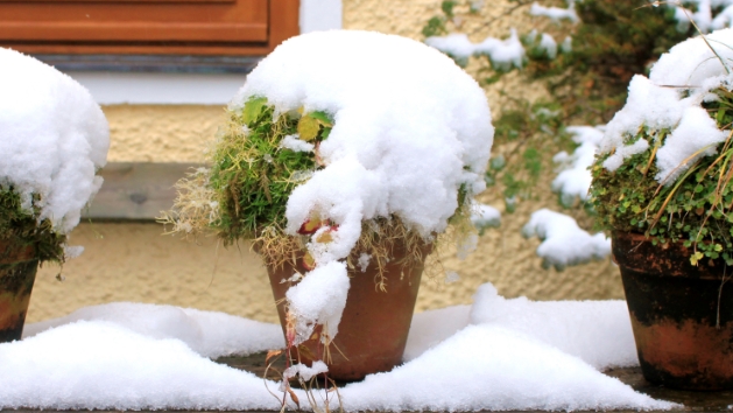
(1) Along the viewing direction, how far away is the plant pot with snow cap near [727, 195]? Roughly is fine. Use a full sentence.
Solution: The camera is separated from the plant pot with snow cap near [727, 195] by 0.96 meters.
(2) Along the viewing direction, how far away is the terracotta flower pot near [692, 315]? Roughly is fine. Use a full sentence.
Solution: The camera is separated from the terracotta flower pot near [692, 315] by 1.01 meters.
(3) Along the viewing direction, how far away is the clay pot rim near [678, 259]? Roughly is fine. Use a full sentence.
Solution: The camera is separated from the clay pot rim near [678, 259] by 0.99 meters.
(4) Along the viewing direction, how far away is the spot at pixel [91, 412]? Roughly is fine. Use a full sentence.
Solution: The camera is separated from the spot at pixel [91, 412] by 0.98 meters.
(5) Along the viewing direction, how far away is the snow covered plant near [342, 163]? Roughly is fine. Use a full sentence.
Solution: The camera is separated from the snow covered plant near [342, 163] by 0.95 meters.
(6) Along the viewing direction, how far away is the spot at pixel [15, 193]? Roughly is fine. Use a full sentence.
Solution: The camera is separated from the spot at pixel [15, 193] by 1.03 meters.
